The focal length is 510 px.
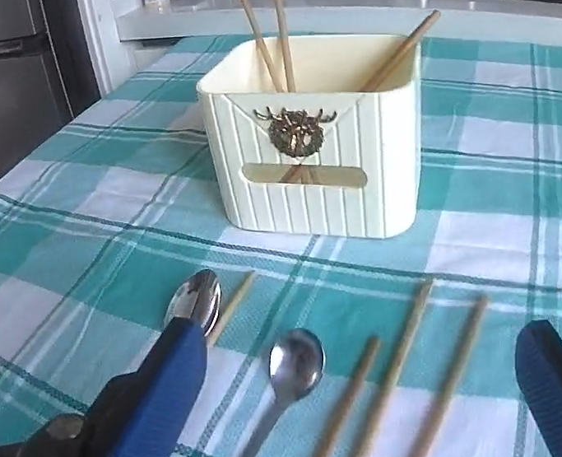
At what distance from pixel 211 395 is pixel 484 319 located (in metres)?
0.184

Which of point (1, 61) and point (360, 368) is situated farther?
point (1, 61)

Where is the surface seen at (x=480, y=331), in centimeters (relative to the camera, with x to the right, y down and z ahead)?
(12.9, 7.0, 30.9)

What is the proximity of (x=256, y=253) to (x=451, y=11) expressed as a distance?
0.523 m

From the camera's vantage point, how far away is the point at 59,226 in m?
0.479

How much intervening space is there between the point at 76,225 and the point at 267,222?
0.662ft

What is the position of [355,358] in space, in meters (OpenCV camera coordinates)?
(0.045, 0.083, 0.312)

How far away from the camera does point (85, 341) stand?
35.6 centimetres

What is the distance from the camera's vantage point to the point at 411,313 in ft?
1.083

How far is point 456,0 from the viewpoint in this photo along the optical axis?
2.380 feet

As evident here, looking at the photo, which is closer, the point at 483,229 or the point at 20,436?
the point at 20,436

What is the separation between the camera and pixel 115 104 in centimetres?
71.1

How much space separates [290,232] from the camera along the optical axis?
16.44 inches

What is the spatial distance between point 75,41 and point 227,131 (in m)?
0.740

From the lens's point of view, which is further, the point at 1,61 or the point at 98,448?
the point at 1,61

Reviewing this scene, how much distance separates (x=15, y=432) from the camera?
29.5cm

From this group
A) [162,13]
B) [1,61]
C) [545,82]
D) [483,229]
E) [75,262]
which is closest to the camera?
[483,229]

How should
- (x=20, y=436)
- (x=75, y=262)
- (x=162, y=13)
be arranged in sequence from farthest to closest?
(x=162, y=13) > (x=75, y=262) > (x=20, y=436)

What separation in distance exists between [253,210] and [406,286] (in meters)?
0.139

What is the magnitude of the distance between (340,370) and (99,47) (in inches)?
33.73

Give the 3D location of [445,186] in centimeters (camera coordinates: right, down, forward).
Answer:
(14.7, -3.7, 43.6)

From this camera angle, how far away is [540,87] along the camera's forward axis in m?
0.567

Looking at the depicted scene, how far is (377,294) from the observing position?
35.3 cm
